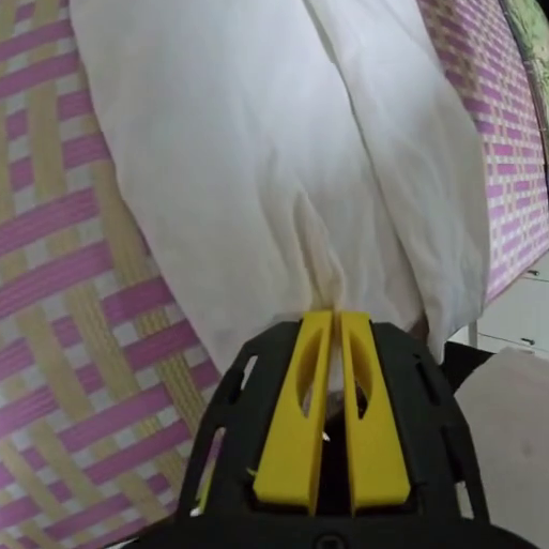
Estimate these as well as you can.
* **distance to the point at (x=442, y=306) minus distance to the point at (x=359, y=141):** 3.4 centimetres.
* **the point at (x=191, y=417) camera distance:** 17.6 centimetres.
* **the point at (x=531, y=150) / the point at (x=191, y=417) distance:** 63.5 centimetres.
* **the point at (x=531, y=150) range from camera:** 38.7 centimetres.
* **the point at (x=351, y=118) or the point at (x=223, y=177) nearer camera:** The point at (x=223, y=177).
